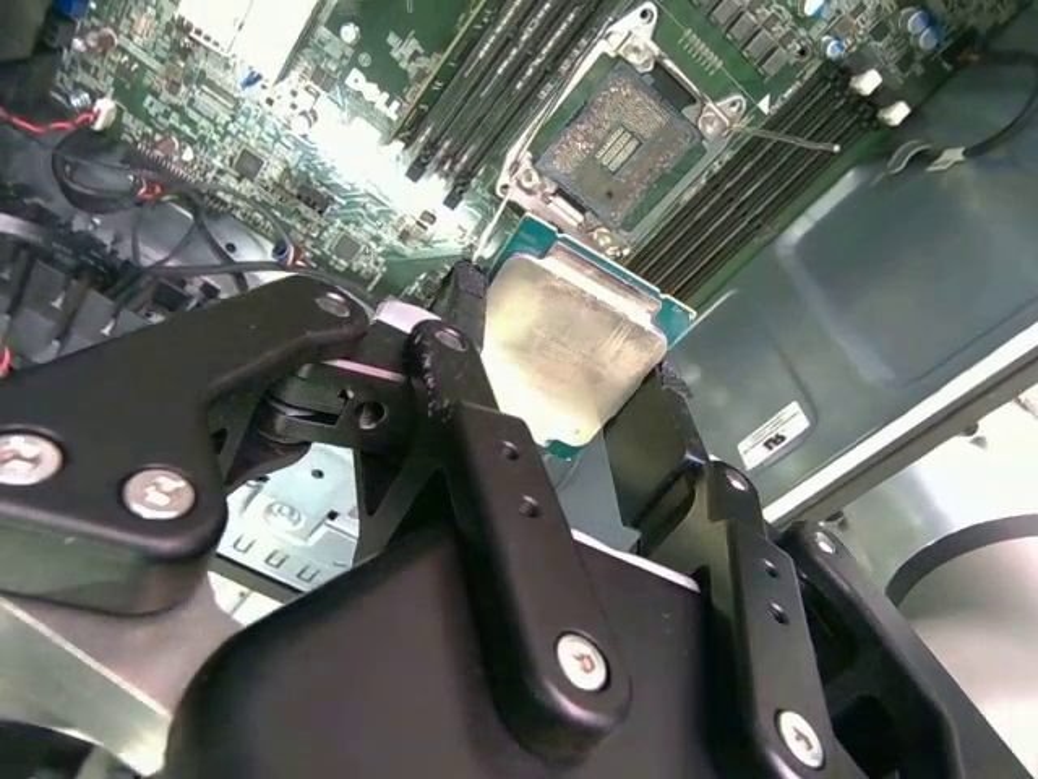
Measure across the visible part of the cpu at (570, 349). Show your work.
Real span ≈ 4.1 cm
Edge pixels: (485, 298), (635, 388)
Span in pixels = sqrt((635 - 485)^2 + (388 - 298)^2) = 175 px
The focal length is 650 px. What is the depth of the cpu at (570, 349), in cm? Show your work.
Depth = focal length * real span / span in pixels = 650 * 4.1 / 175 = 15.2 cm
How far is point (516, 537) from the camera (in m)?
0.072
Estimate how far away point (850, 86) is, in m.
0.267
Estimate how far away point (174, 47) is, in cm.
27.4
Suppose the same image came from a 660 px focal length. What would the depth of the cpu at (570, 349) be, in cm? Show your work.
Depth = focal length * real span / span in pixels = 660 * 4.1 / 175 = 15.5 cm
